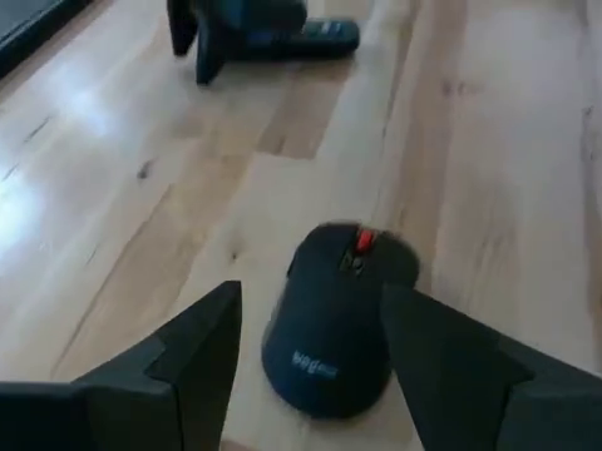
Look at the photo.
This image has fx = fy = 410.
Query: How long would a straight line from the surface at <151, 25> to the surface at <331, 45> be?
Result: 199 mm
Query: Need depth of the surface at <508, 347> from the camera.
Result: 71 mm
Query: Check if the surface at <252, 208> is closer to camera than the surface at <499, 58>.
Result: Yep
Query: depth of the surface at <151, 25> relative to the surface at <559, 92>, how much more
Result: 94 mm
